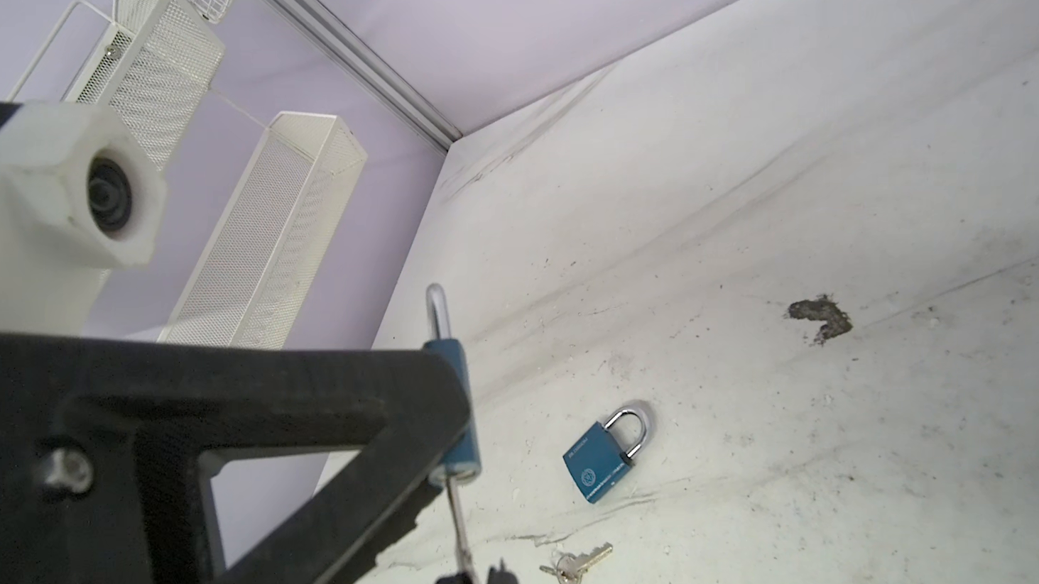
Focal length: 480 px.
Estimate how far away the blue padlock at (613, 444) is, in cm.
30.4
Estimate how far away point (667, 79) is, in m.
0.427
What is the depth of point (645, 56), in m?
0.464
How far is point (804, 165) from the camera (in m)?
0.300
